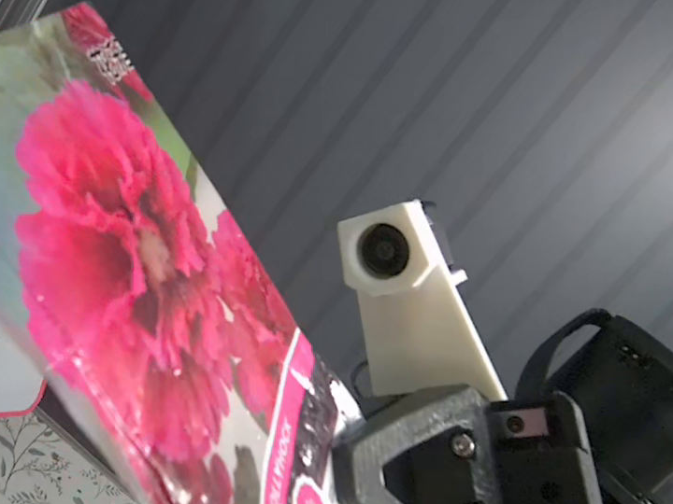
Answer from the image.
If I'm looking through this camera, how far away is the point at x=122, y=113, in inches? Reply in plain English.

The estimated depth of the point at x=122, y=113 from the camera is 5.2 inches.

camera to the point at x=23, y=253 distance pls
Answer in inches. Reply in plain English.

From where the picture was taken, the point at x=23, y=253 is about 3.3 inches away.

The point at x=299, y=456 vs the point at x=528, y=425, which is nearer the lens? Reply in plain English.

Between the point at x=528, y=425 and the point at x=299, y=456, the nearer to the camera turns out to be the point at x=299, y=456.

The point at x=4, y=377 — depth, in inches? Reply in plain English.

The distance from the camera to the point at x=4, y=377 comes out to 23.9 inches.

